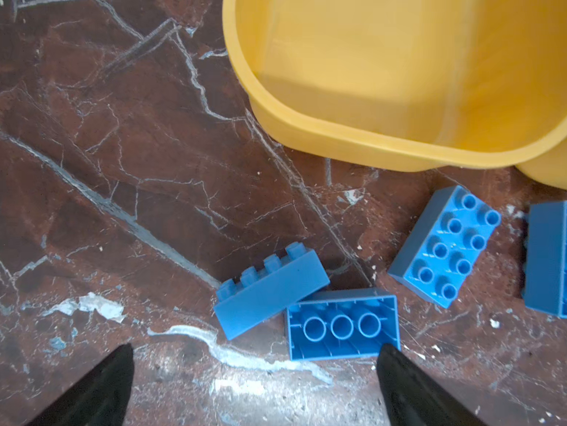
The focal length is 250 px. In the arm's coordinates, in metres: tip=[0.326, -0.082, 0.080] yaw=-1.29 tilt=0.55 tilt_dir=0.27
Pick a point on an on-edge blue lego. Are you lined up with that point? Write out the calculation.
On-edge blue lego: pixel (457, 224)
Going straight down, the gripper lands at: (251, 324)
Error right in the image ≈ 0.122 m
Error up in the image ≈ 0.052 m
Image right, in the arm's axes = (cos(yaw), sin(yaw)) = (cos(-1.29), sin(-1.29)) = (0.277, -0.961)
Image up, in the arm's axes = (-sin(yaw), cos(yaw)) = (0.961, 0.277)
Move = error right × image right + error up × image up = 0.122 × (0.277, -0.961) + 0.052 × (0.961, 0.277) = (0.084, -0.103) m
Goal = tip + move = (0.326, -0.082) + (0.084, -0.103) = (0.410, -0.185) m
Distance to move = √(0.084² + (-0.103)²) = 0.133 m
Lined up (within 0.02 m)? 0.133 ≥ 0.02, so no
